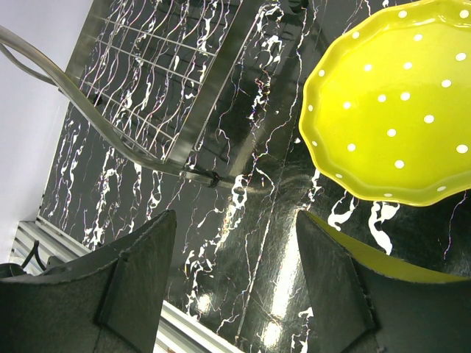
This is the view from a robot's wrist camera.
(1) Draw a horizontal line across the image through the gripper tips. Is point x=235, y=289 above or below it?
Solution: Below
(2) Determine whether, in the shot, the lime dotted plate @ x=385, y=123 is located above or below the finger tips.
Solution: Above
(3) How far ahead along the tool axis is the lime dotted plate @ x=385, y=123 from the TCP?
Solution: 14.1 cm
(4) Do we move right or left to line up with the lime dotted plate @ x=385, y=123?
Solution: Right
